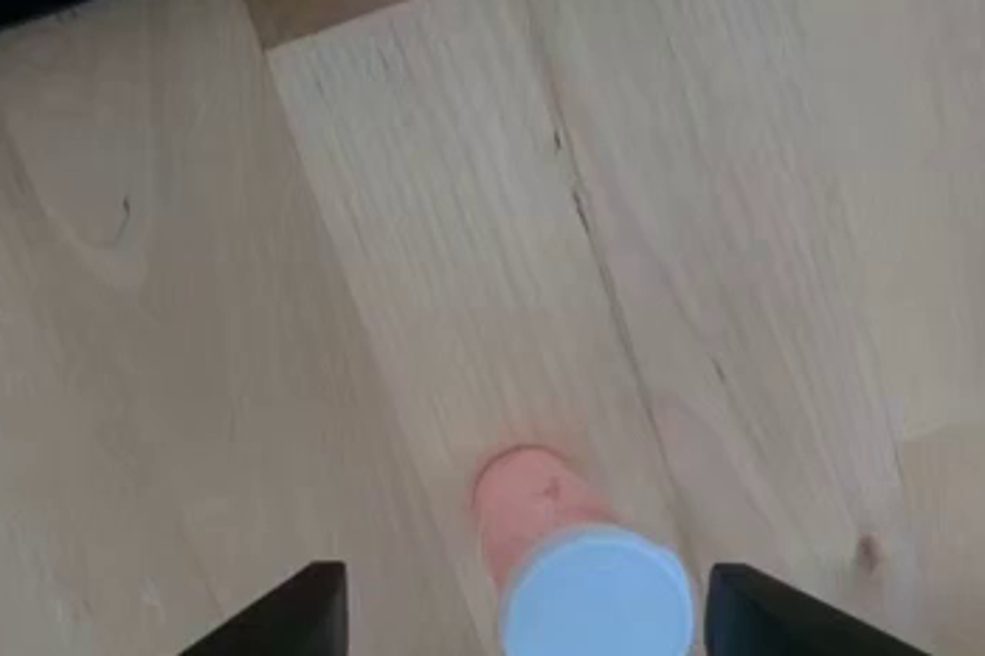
(1) Does the hand's line of travel pass the pink bottle at pixel <581, 601> at a distance of 2.2cm or less?
Solution: Yes
(2) Can you tell how far the pink bottle at pixel <581, 601> is from the camera? Measure in centimeters. A rough figure will do. Number only.
Solution: 13
